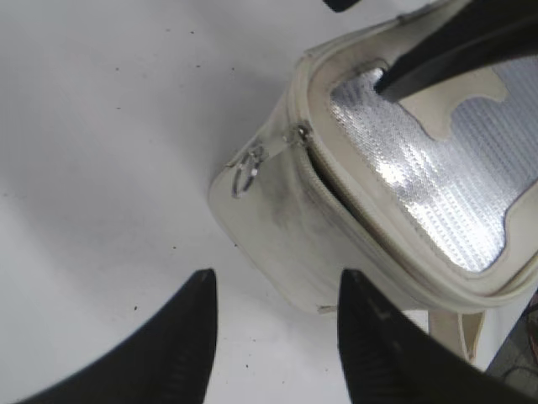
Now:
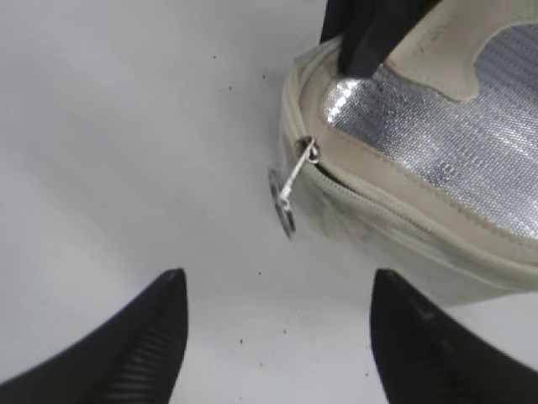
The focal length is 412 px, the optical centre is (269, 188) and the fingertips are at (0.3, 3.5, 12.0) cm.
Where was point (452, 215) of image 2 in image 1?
[410, 231]
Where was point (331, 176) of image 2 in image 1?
[317, 164]
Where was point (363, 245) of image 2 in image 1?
[313, 237]
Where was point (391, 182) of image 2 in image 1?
[370, 187]
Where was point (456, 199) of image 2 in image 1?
[416, 218]
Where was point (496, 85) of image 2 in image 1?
[460, 137]
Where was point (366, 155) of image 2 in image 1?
[356, 155]
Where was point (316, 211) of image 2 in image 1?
[277, 194]
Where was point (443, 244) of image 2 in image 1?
[397, 255]
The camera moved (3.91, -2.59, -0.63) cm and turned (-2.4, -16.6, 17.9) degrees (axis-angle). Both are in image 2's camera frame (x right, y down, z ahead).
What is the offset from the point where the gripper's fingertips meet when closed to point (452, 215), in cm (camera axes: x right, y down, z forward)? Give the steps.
Match in image 1: (410, 231)
Lens distortion: small
With the camera's turn undone = (410, 231) rotated by (2.4, 16.6, -17.9) degrees = (566, 146)
Shift in x = 566 - 452 = 114 px
Pixels from centre = 566 - 269 = 297 px
Depth = (focal length × move right - pixels from centre × move ahead) / shift = (412 × 3.91 - 297 × (-0.63)) / 114 = (1610.92 - (-187.11)) / 114 = 1798.03 / 114 = 15.8 cm
Right of the camera = (x - centre x) × depth / focal length = (452 - 269) × 15.8 / 412 = 7.0 cm
Down from the camera = (y - centre y) × depth / focal length = (215 - 188) × 15.8 / 412 = 1.0 cm
From the fingertips = (right, down, depth) - fingertips = (7.0, 1.0, 15.8) - (0.3, 3.5, 12.0) = (6.7, -2.5, 3.8) cm
Between the fingers? no
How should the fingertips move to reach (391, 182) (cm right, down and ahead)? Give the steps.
Match in image 1: (370, 187)
Lens distortion: small
With the camera's turn undone = (370, 187) rotated by (2.4, 16.6, -17.9) degrees = (500, 114)
Shift in x = 500 - 391 = 109 px
Pixels from centre = 500 - 269 = 231 px
Depth = (focal length × move right - pixels from centre × move ahead) / shift = (412 × 3.91 - 231 × (-0.63)) / 109 = (1610.92 - (-145.53)) / 109 = 1756.45 / 109 = 16.1 cm
Right of the camera = (x - centre x) × depth / focal length = (391 - 269) × 16.1 / 412 = 4.8 cm
Down from the camera = (y - centre y) × depth / focal length = (182 - 188) × 16.1 / 412 = -0.2 cm
From the fingertips = (right, down, depth) - fingertips = (4.8, -0.2, 16.1) - (0.3, 3.5, 12.0) = (4.5, -3.7, 4.1) cm
Between the fingers? no
